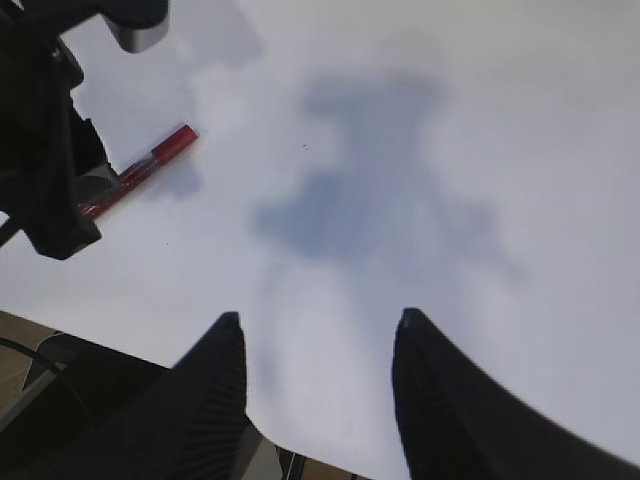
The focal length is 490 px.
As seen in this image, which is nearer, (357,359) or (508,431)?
(508,431)

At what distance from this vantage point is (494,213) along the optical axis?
0.347m

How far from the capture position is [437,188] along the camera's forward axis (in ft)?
1.149

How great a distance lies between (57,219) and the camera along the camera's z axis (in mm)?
200

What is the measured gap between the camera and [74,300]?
0.346 m

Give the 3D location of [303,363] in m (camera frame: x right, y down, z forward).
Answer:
(-0.013, 0.097, 0.335)

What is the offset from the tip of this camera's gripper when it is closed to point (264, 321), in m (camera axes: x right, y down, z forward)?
(-0.039, 0.044, 0.218)

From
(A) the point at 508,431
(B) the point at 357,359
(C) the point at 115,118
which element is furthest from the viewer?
(C) the point at 115,118

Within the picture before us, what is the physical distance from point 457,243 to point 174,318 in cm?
20.4

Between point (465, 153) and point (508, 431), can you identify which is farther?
point (465, 153)

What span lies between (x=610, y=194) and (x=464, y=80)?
13.0 centimetres

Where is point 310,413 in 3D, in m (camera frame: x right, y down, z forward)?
(-0.008, 0.128, 0.330)

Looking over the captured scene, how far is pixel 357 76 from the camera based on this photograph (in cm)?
36.5

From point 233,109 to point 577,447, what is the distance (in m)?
0.333

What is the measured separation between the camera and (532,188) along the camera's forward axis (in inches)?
13.73

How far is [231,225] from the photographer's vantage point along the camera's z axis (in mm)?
350

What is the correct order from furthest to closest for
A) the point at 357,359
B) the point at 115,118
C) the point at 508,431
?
the point at 115,118 → the point at 357,359 → the point at 508,431

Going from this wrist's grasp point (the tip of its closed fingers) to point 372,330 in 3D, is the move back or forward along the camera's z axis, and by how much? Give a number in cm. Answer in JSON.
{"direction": "forward", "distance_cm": 21.5}

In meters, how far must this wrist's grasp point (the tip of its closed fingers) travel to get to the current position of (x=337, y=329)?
0.222

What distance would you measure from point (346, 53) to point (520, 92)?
0.130 metres

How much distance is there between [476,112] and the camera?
1.175 feet

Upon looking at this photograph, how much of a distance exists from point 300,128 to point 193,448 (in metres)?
0.304

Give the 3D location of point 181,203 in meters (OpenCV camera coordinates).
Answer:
(-0.101, -0.013, 0.354)

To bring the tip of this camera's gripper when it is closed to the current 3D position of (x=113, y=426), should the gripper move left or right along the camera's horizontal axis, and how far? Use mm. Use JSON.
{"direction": "left", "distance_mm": 29}

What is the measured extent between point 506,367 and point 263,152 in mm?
224

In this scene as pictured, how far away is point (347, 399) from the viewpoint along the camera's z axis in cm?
33.0
